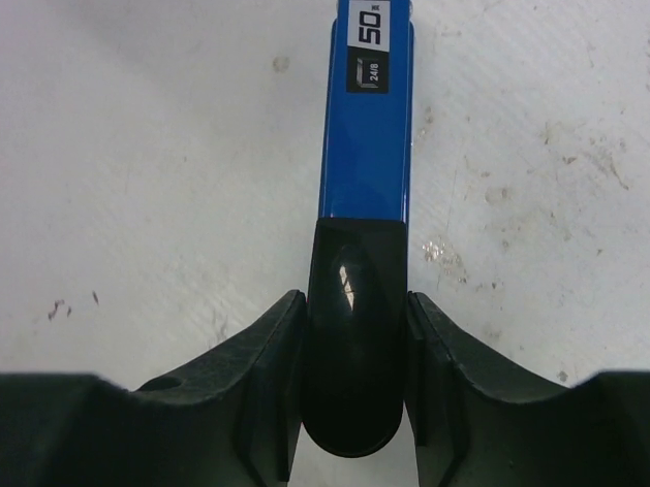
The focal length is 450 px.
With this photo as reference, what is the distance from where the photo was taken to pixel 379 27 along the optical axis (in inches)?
5.47

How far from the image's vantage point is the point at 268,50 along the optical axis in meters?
0.180

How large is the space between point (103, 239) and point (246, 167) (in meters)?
0.063

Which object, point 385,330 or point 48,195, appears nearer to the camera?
point 385,330

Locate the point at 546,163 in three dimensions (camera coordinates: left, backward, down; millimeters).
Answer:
(-88, -171, -32)

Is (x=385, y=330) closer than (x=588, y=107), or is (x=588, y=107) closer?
(x=385, y=330)

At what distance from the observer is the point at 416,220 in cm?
17.4

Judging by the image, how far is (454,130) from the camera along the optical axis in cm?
17.4

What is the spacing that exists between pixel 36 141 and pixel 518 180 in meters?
0.191

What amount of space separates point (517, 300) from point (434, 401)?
0.102 m

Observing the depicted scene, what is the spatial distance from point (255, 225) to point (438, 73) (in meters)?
0.094

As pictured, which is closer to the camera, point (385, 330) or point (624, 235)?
point (385, 330)

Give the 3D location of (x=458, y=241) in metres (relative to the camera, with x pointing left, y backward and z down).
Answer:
(-0.053, -0.173, -0.001)

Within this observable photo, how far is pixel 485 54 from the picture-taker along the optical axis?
6.83 inches

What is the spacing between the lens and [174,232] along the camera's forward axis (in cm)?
18.1

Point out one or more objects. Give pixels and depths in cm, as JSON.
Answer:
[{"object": "table", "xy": [600, 152], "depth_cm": 17.0}]

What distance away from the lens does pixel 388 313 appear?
12.8 centimetres

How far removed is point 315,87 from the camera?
0.178m
